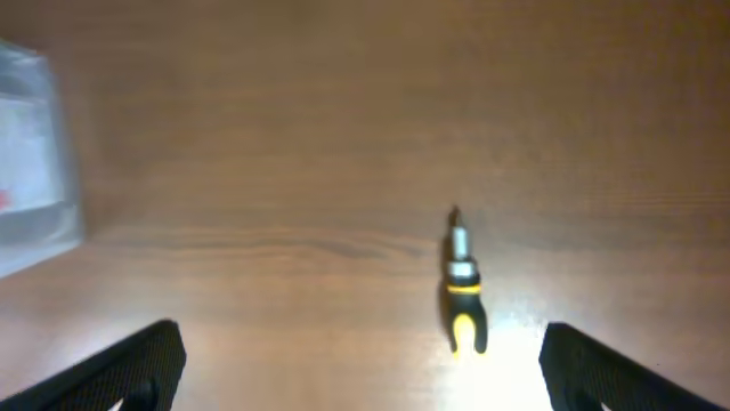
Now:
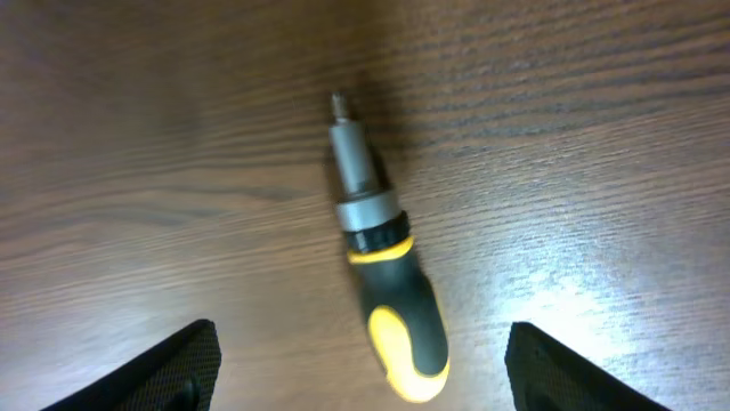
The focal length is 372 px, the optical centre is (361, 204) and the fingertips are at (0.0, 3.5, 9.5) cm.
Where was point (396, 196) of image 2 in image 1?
[477, 265]
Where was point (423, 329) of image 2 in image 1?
[480, 328]
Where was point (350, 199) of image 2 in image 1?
[456, 261]
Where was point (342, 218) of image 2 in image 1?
[448, 268]
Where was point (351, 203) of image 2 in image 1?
[457, 263]
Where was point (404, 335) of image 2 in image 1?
[472, 329]
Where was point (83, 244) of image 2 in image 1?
[294, 258]
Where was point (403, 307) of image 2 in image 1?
[473, 315]
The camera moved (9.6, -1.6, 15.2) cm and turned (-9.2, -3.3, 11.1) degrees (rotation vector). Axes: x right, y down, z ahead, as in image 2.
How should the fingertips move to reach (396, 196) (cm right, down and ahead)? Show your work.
Same point in image 1: (477, 265)
Lens distortion: small
Corrected for the turn = (477, 265) rotated by (9.2, 3.3, -11.1) degrees = (504, 180)
Disparity in x = 504 - 396 = 108 px
Pixels from centre = 504 - 361 = 143 px
Depth = (focal length × move right - pixels from centre × move ahead) / disparity = (372 × 9.6 - 143 × 15.2) / 108 = (3571.2 - 2173.6) / 108 = 1397.6 / 108 = 12.9 cm
Right of the camera = (x - centre x) × depth / focal length = (396 - 361) × 12.9 / 372 = 1.2 cm
Down from the camera = (y - centre y) × depth / focal length = (196 - 204) × 12.9 / 372 = -0.3 cm
From the fingertips = (right, down, depth) - fingertips = (1.2, -0.3, 12.9) - (0.0, 3.5, 9.5) = (1.2, -3.8, 3.4) cm
Between the fingers? no
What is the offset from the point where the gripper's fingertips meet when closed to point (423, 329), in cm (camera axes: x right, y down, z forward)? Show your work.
Same point in image 1: (480, 328)
Lens distortion: small
Corrected for the turn = (480, 328) rotated by (9.2, 3.3, -11.1) degrees = (515, 240)
Disparity in x = 515 - 423 = 92 px
Pixels from centre = 515 - 361 = 154 px
Depth = (focal length × move right - pixels from centre × move ahead) / disparity = (372 × 9.6 - 154 × 15.2) / 92 = (3571.2 - 2340.8) / 92 = 1230.4 / 92 = 13.4 cm
Right of the camera = (x - centre x) × depth / focal length = (423 - 361) × 13.4 / 372 = 2.2 cm
Down from the camera = (y - centre y) × depth / focal length = (329 - 204) × 13.4 / 372 = 4.5 cm
From the fingertips = (right, down, depth) - fingertips = (2.2, 4.5, 13.4) - (0.0, 3.5, 9.5) = (2.2, 1.0, 3.9) cm
Between the fingers? no
